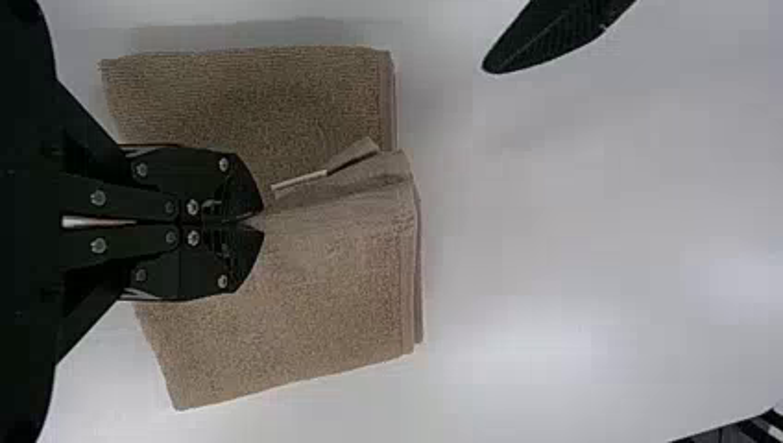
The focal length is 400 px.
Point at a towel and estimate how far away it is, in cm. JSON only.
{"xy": [313, 296], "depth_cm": 23.9}
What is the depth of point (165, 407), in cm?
29.8
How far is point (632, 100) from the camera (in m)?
0.336
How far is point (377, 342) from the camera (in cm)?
26.4
